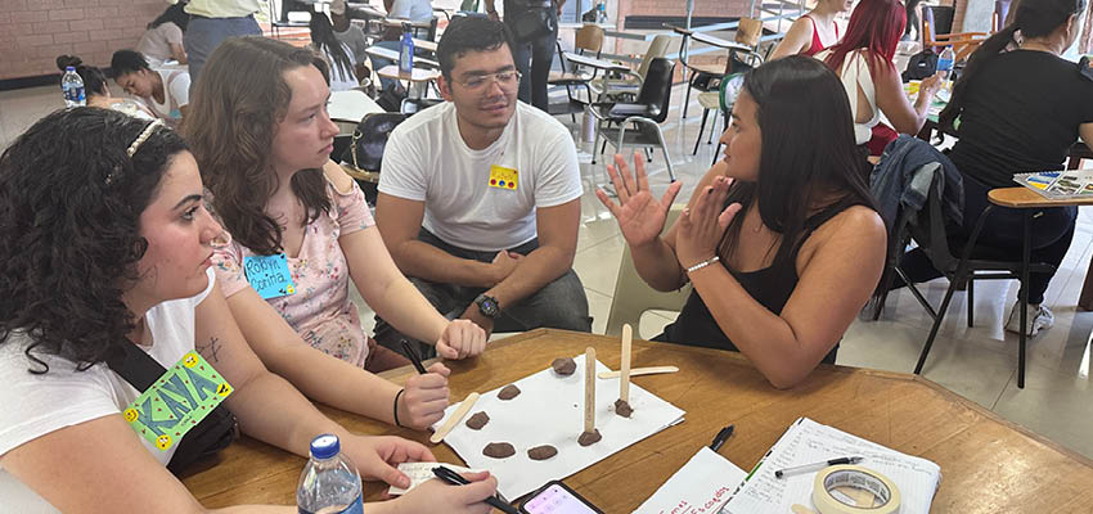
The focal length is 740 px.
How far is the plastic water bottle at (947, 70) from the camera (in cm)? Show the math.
Opposite edges: (947, 46), (943, 88)
Actual span ≈ 25.1 cm
Span in pixels = √((947 − 943)² + (88 − 46)²) = 42 px
Depth = focal length × actual span / span in pixels = 740 × 25.1 / 42 = 442.2 cm
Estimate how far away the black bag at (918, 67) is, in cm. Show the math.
Opposite edges: (902, 72), (938, 58)
Actual span ≈ 27.9 cm
Span in pixels = √((938 − 902)² + (72 − 58)²) = 39 px
Depth = focal length × actual span / span in pixels = 740 × 27.9 / 39 = 529.4 cm
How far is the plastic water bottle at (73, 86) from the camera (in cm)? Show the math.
Opposite edges: (68, 66), (77, 106)
Actual span ≈ 22.3 cm
Span in pixels = √((77 − 68)² + (106 − 66)²) = 41 px
Depth = focal length × actual span / span in pixels = 740 × 22.3 / 41 = 402.5 cm
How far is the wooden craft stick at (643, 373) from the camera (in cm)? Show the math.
Opposite edges: (597, 375), (679, 369)
Actual span ≈ 16.0 cm
Span in pixels = √((679 − 597)² + (375 − 369)²) = 82 px
Depth = focal length × actual span / span in pixels = 740 × 16.0 / 82 = 144.4 cm
